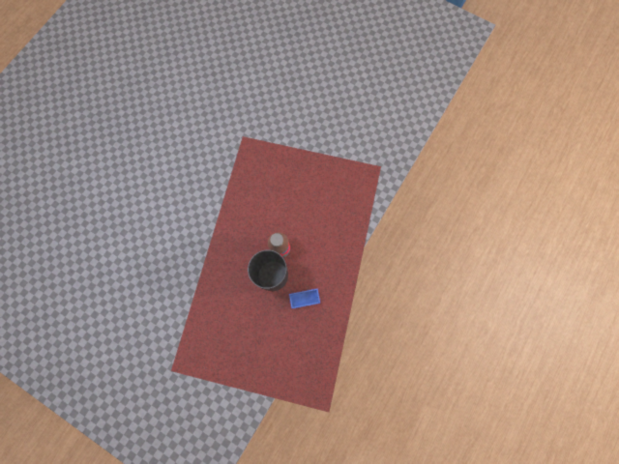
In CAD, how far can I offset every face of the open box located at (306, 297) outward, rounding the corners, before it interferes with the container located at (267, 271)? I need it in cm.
2.4 centimetres.

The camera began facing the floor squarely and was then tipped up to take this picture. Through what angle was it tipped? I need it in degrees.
13 degrees.

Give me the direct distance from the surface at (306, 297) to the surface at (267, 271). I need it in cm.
12.2 centimetres.

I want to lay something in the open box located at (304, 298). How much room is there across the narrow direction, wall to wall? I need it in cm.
3.1 centimetres.

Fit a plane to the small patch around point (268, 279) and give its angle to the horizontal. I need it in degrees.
0 degrees.

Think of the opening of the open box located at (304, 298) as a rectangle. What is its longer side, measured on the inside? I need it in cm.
6.8 centimetres.

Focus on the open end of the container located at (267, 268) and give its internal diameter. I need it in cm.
8.5 centimetres.

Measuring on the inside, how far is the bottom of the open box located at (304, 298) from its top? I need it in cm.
1.7 centimetres.

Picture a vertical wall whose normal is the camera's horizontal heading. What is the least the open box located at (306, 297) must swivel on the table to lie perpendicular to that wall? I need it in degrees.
81 degrees.

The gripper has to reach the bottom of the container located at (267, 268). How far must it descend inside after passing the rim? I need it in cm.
13.1 centimetres.

